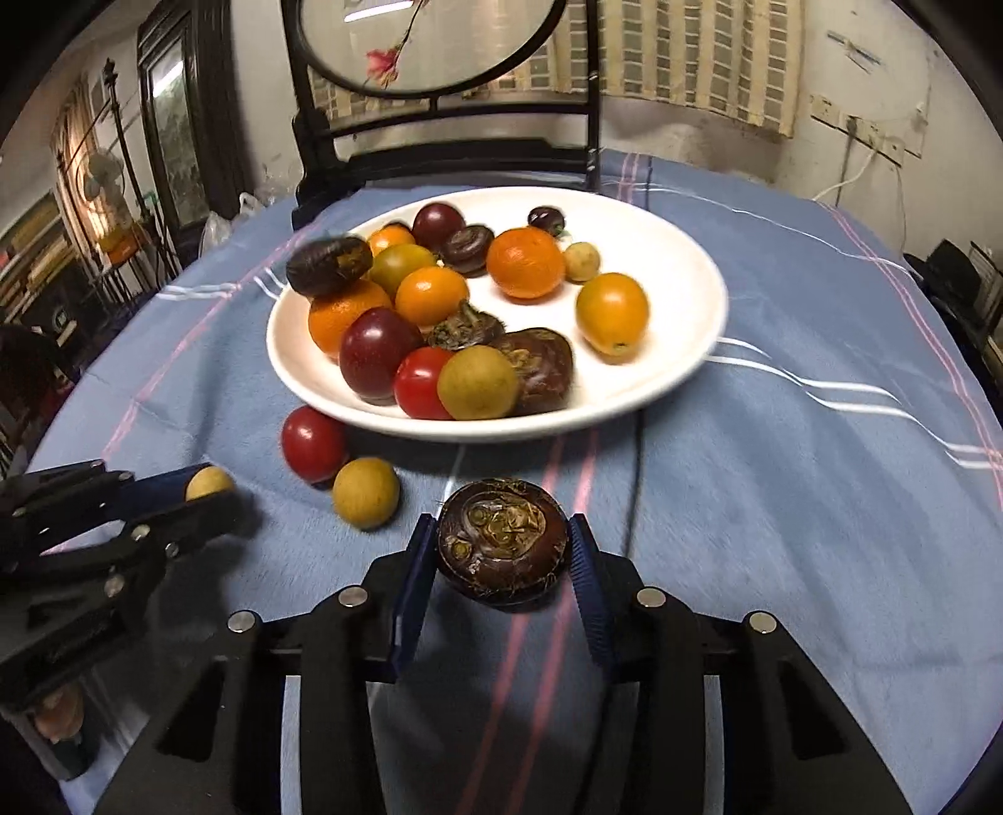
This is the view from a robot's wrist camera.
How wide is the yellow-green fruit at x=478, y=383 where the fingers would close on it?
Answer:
Around 2.6 cm
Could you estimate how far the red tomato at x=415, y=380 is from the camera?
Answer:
Around 13.5 cm
